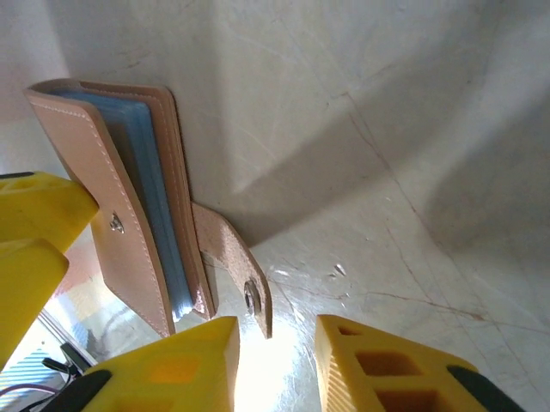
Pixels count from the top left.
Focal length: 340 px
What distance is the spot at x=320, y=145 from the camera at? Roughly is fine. About 0.08 metres.
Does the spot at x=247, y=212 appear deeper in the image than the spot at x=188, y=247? no
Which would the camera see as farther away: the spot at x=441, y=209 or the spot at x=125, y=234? The spot at x=125, y=234 is further.
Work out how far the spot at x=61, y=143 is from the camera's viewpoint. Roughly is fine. About 0.13 metres.
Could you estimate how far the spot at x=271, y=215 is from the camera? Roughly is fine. 0.10 metres or so.
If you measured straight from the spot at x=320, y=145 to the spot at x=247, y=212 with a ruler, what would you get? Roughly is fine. About 0.04 metres.
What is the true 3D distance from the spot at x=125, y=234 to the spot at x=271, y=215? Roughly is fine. 0.06 metres or so.
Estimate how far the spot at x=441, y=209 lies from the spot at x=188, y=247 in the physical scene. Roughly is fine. Around 0.09 metres, point to point.
